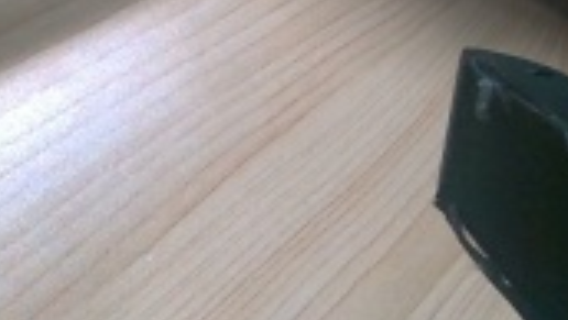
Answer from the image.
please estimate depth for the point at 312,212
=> Roughly 22.8 centimetres.
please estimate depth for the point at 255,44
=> Roughly 24.8 centimetres.
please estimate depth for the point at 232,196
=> Roughly 21.5 centimetres.
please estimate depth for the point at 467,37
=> Roughly 30.9 centimetres.
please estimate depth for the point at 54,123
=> Roughly 19.5 centimetres.
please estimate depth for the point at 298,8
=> Roughly 26.7 centimetres.
